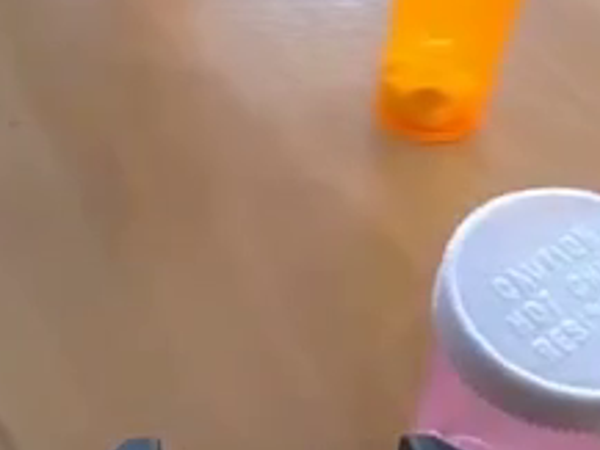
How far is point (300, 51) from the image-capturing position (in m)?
0.208

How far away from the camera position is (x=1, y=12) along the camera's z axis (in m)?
0.211

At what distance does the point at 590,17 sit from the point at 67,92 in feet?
0.398

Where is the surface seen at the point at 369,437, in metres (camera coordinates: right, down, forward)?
(0.011, 0.036, 0.149)

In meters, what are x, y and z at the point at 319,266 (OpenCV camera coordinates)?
(0.003, 0.008, 0.171)

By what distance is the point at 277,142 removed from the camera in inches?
7.48

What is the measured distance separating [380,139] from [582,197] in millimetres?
90

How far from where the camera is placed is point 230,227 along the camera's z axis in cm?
17.5

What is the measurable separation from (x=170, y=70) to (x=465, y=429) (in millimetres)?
122

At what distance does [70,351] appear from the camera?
155 mm

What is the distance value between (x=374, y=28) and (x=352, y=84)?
0.063ft

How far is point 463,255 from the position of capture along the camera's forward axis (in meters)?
0.102

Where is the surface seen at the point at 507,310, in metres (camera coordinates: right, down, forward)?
(0.022, 0.009, 0.098)

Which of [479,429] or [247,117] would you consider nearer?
[479,429]

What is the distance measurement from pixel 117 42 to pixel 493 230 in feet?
0.418

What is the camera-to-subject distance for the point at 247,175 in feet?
0.601

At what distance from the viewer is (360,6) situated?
21.9 cm

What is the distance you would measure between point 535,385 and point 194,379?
0.243 ft

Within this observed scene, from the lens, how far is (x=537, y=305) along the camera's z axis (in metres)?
0.098
